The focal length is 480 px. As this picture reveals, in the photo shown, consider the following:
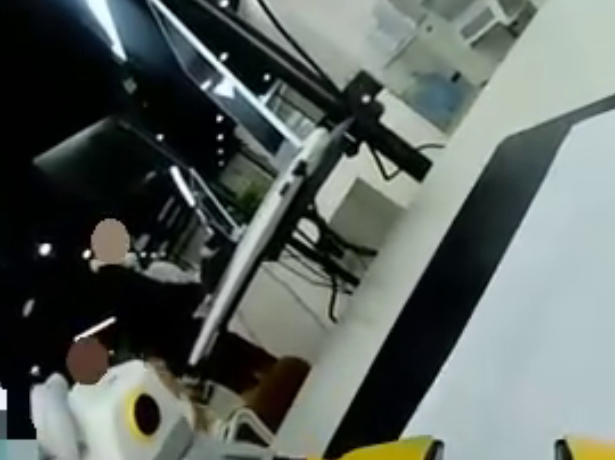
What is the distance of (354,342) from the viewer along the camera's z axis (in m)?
0.437

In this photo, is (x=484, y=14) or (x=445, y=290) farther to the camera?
(x=484, y=14)

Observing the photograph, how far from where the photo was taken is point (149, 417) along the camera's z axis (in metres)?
0.238

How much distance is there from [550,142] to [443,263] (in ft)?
0.400

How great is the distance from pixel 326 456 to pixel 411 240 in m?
0.220

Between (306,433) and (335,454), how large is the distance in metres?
0.089

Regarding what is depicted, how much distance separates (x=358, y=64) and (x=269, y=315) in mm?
3005

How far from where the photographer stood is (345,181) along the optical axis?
79.38 inches

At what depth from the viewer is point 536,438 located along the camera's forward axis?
0.516ft

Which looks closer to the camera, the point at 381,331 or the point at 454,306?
the point at 454,306

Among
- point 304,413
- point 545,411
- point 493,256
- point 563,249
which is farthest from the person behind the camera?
point 304,413

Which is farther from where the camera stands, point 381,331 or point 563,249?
point 381,331

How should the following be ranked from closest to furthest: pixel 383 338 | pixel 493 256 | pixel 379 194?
1. pixel 493 256
2. pixel 383 338
3. pixel 379 194

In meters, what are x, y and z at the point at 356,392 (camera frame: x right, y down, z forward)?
(0.033, 0.126, 0.362)

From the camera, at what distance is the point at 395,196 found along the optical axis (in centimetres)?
193.8

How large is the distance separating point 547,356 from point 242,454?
18.2 centimetres

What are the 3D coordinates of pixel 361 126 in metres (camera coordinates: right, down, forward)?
(0.064, -0.130, 0.600)

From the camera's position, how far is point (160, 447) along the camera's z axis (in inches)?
9.45

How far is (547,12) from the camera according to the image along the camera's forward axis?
55.8cm

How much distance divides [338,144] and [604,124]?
31.7 cm

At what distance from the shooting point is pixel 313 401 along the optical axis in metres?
0.448

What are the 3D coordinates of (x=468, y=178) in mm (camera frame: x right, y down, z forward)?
(144, -47, 418)

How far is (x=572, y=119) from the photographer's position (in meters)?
0.297
